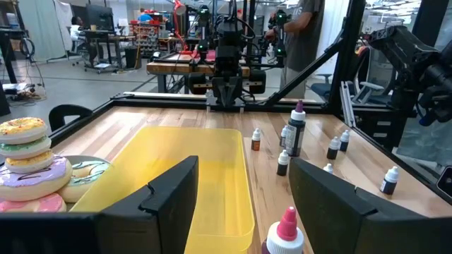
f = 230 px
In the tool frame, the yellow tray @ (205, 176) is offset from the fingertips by 2.0in to the left, 6.1in down and 9.7in forward.
